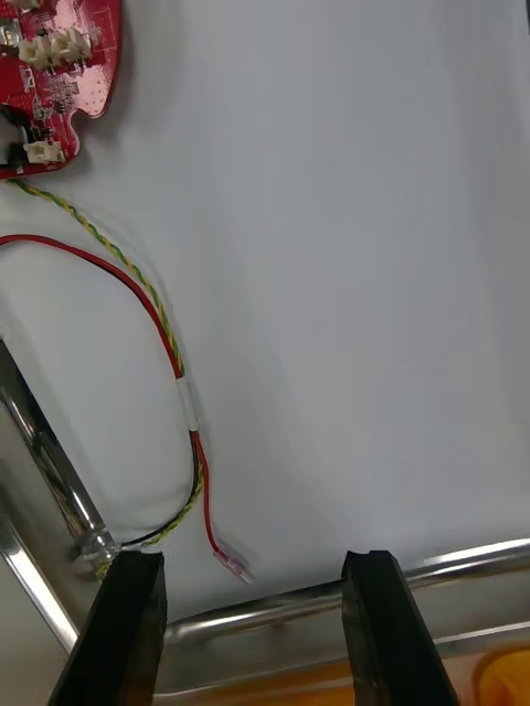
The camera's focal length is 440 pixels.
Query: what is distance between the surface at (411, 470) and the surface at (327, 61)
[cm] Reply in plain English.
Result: The distance of the surface at (411, 470) from the surface at (327, 61) is about 15.8 cm.
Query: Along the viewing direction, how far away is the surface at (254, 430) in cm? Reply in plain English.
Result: The depth of the surface at (254, 430) is 18.2 cm.
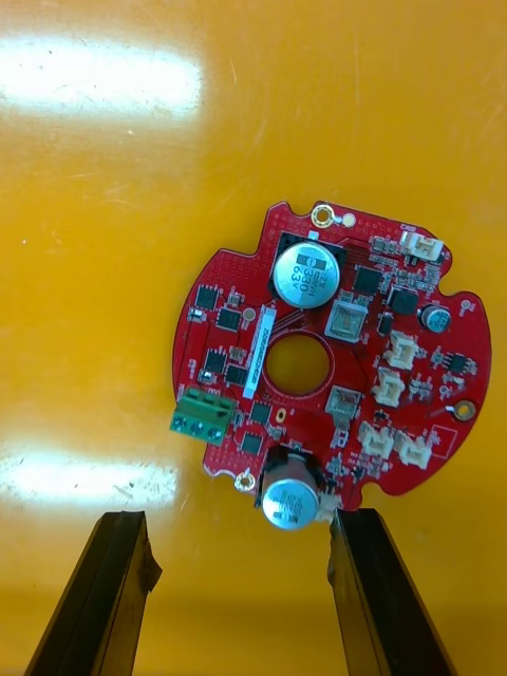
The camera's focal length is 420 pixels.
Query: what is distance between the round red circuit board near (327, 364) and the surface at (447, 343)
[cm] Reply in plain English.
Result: The distance of the round red circuit board near (327, 364) from the surface at (447, 343) is about 3.3 cm.
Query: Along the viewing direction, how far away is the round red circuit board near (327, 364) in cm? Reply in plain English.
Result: The depth of the round red circuit board near (327, 364) is 12.3 cm.
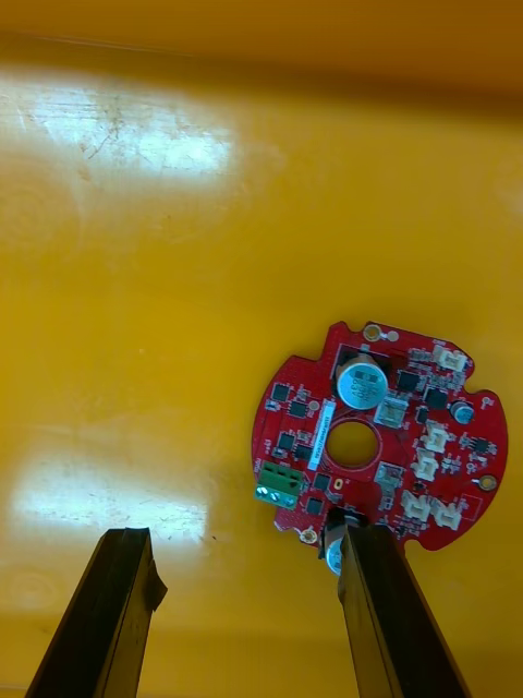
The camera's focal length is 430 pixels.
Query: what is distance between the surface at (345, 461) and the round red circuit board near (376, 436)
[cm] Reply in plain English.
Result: The distance of the surface at (345, 461) from the round red circuit board near (376, 436) is about 1.6 cm.
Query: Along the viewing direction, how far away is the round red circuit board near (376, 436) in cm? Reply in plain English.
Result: The depth of the round red circuit board near (376, 436) is 15.5 cm.
